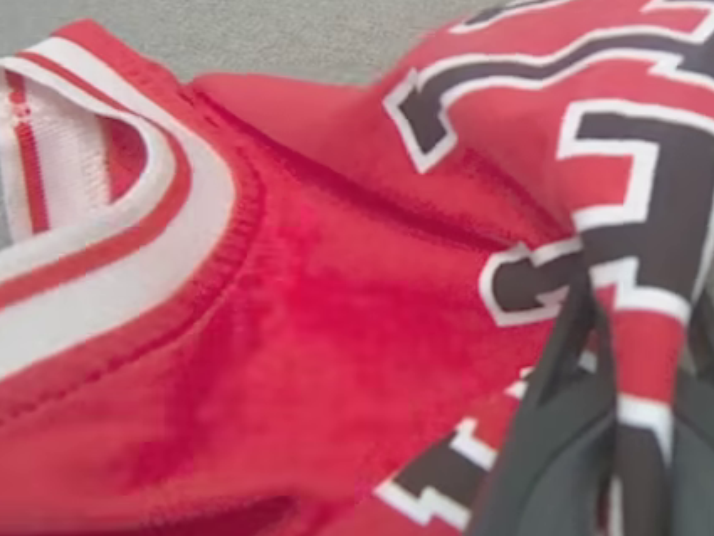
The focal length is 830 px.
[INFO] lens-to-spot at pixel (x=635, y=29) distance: 9.7 centimetres
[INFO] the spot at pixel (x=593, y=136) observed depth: 8.8 centimetres
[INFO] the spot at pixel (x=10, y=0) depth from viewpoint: 38.3 centimetres
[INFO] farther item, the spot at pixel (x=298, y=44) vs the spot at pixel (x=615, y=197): The spot at pixel (x=298, y=44)
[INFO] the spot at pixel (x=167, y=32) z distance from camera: 32.3 centimetres
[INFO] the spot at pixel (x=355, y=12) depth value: 28.8 centimetres
